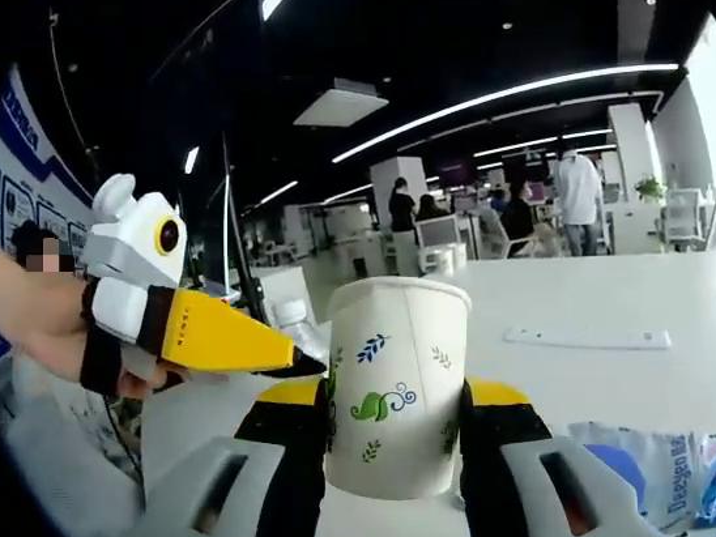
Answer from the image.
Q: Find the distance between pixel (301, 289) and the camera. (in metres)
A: 2.069m
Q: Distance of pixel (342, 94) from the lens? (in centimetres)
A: 262.6cm
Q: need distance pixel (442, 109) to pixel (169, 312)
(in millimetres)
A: 4452mm
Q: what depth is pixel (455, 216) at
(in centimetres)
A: 264.4cm
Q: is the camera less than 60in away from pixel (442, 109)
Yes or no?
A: No
